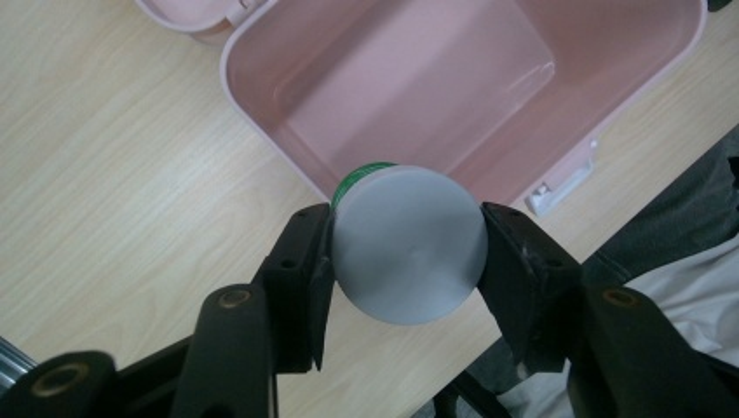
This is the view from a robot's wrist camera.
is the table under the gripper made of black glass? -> no, the table has a light wood-grain surface.
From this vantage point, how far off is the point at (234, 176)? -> 0.306 meters
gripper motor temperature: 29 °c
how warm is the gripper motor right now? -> 29 °c
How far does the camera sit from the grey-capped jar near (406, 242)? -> 0.094 meters
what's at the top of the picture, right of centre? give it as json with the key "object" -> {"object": "open pink plastic box"}
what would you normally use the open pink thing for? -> storing or carrying things
